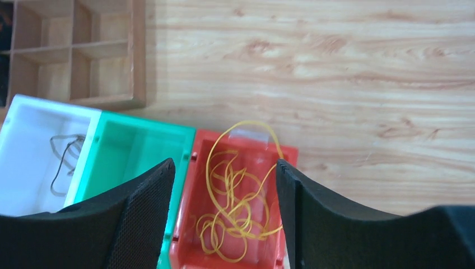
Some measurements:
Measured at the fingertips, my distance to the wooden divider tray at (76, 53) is 13.2 inches.
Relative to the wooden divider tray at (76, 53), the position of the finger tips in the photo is lower.
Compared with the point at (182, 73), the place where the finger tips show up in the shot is lower.
